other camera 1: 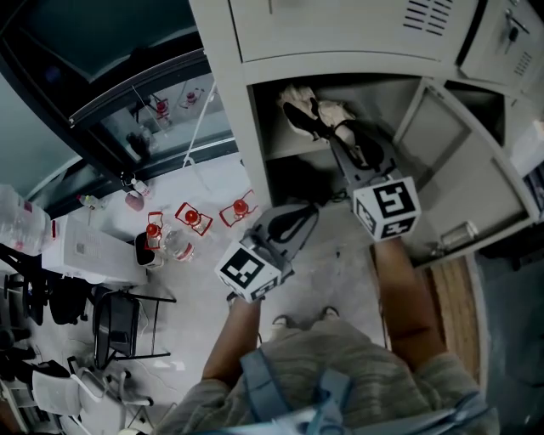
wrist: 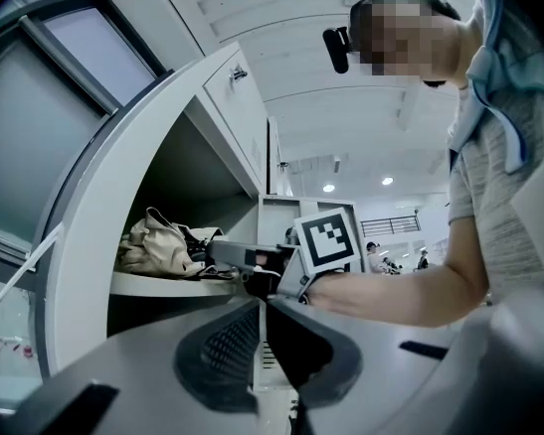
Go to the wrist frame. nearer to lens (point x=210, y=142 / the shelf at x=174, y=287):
shelf at x=174, y=287
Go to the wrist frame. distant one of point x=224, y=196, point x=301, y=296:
point x=224, y=196
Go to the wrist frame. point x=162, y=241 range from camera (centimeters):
16.3
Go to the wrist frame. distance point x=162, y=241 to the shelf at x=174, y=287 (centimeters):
6.1
